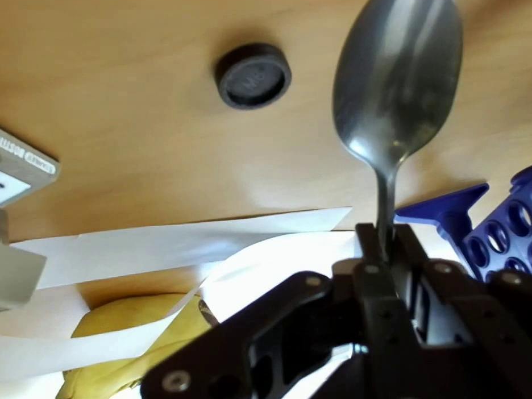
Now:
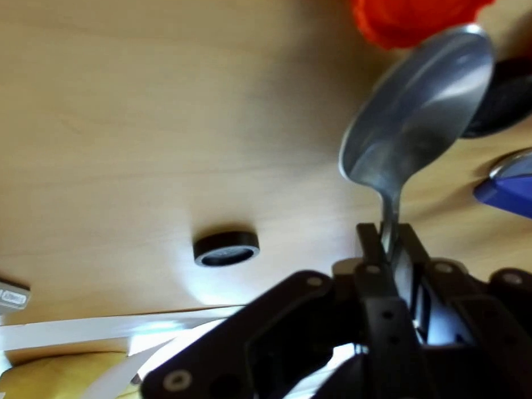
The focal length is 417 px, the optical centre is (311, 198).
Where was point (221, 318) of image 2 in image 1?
[283, 234]
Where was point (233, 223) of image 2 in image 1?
[254, 30]
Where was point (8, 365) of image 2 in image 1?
[85, 308]
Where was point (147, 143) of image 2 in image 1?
out of view
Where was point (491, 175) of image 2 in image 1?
out of view
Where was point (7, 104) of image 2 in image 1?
out of view
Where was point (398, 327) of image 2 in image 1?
on the gripper
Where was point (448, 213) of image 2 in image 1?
[514, 9]
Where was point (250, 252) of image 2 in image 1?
[281, 79]
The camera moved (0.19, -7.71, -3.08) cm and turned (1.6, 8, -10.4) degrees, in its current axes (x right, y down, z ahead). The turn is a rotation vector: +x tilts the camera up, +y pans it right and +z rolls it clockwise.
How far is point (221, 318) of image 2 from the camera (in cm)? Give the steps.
Same point in image 1: (283, 234)
Lens distortion: small
With the camera's turn undone = (283, 234) rotated by (-1.6, -8, 10.4) degrees = (216, 235)
Parallax in y = 235 - 318 = -83 px
Pixels from centre = 235 - 198 = 37 px
Depth = (focal length × move down - pixels from centre × move ahead) / parallax = (417 × (-7.71) - 37 × (-3.08)) / (-83) = (-3215.07 - (-113.96)) / (-83) = -3101.11 / (-83) = 37.4 cm
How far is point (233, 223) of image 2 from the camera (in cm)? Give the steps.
Same point in image 1: (254, 30)
Lens distortion: small
With the camera's turn undone = (254, 30) rotated by (-1.6, -8, 10.4) degrees = (226, 27)
Parallax in y = 27 - 223 = -196 px
Pixels from centre = 27 - 198 = -171 px
Depth = (focal length × move down - pixels from centre × move ahead) / parallax = (417 × (-7.71) - (-171) × (-3.08)) / (-196) = (-3215.07 - 526.68) / (-196) = -3741.75 / (-196) = 19.1 cm
